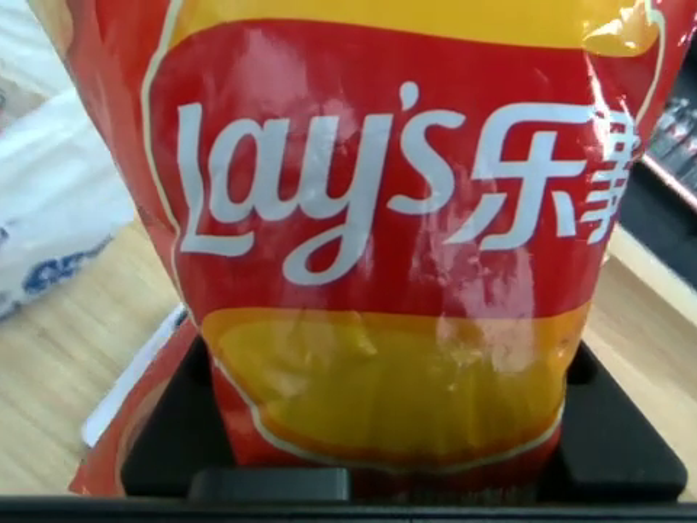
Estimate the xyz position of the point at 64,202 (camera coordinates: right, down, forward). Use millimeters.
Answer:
(-110, -23, 181)

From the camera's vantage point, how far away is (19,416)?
0.181 meters

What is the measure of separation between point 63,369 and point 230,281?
18.3 centimetres

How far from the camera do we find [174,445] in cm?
7.4

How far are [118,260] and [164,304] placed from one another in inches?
1.39

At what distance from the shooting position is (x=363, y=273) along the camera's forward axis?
0.061 m

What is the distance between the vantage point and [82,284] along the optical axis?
24.0cm

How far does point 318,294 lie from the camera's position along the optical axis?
0.062m

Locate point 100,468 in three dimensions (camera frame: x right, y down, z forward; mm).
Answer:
(-53, 44, 100)

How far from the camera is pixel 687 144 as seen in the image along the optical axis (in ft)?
6.242

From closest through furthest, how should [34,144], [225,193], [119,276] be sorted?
1. [225,193]
2. [34,144]
3. [119,276]

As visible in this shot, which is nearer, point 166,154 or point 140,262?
point 166,154

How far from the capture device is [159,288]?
10.88 inches

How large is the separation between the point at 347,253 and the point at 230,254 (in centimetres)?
1.6

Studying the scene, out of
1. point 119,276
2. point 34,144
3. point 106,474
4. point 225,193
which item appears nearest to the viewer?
point 225,193

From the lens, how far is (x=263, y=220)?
0.060m

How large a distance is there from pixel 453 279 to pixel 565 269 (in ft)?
0.052

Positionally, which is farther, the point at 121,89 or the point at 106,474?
the point at 106,474

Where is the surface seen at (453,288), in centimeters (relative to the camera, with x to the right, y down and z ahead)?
(1.3, 0.3, 6.1)

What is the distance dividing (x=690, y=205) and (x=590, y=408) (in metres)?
2.274

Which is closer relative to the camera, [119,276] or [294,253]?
[294,253]

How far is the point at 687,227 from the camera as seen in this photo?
1928 millimetres
